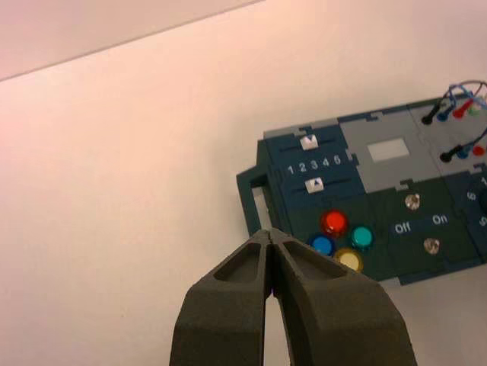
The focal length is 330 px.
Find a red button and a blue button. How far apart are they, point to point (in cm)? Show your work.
Red button: at (334, 224), depth ≈ 36.8 cm
Blue button: at (323, 243), depth ≈ 36.1 cm
Offset in the image plane ≈ 2.5 cm
Depth offset = 36.8 − 36.1 = 0.7 cm
Distance = √(offset in the image plane² + depth offset²) = √(2.5² + 0.7²) = 2.6 cm
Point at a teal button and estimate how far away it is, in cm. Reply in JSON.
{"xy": [361, 235], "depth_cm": 36.4}
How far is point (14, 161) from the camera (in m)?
0.50
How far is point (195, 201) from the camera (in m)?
0.48
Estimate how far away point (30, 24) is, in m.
0.50
